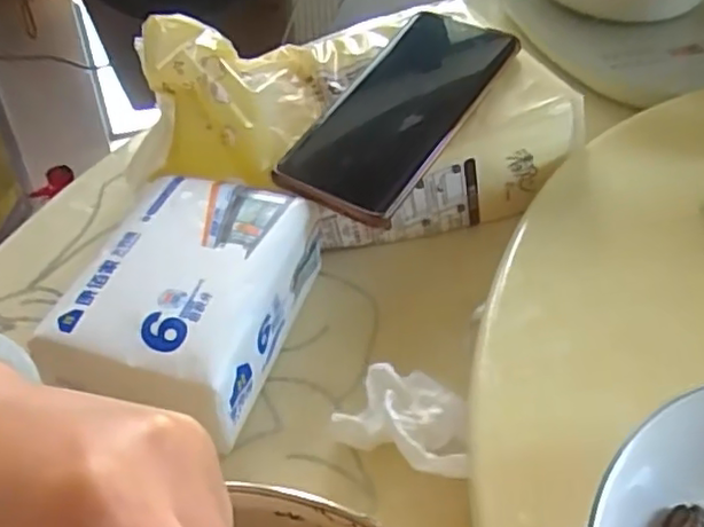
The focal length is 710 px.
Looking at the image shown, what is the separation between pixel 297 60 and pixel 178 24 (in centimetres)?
7.5

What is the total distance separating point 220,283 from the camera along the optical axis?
0.327 metres

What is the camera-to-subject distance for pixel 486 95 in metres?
0.405

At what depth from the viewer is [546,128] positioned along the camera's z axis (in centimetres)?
41.2

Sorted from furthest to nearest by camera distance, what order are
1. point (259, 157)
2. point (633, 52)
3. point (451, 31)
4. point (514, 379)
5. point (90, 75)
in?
point (90, 75), point (633, 52), point (451, 31), point (259, 157), point (514, 379)

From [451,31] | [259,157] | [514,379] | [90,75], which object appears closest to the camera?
[514,379]

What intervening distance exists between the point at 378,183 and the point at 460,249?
0.091 metres

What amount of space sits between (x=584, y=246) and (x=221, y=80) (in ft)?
0.732

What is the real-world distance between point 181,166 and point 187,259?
0.253 feet

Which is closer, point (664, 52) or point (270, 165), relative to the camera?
point (270, 165)

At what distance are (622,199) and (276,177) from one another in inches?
7.73

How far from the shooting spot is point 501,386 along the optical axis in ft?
1.017

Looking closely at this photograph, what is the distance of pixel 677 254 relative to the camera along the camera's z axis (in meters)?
0.376

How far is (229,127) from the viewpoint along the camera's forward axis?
393 mm

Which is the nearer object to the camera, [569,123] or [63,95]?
[569,123]

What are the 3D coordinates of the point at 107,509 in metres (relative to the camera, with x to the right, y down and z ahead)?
(-0.052, 0.053, 0.152)

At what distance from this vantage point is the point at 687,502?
0.253 meters

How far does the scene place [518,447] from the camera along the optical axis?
0.944 ft

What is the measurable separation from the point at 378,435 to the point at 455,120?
0.178 m

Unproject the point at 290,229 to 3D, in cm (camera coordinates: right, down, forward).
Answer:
(-3.1, -1.7, 36.2)

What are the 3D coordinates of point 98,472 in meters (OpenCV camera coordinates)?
(-0.056, 0.046, 0.157)

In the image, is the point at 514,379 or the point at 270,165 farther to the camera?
the point at 270,165

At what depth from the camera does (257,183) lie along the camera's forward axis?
38.6 centimetres
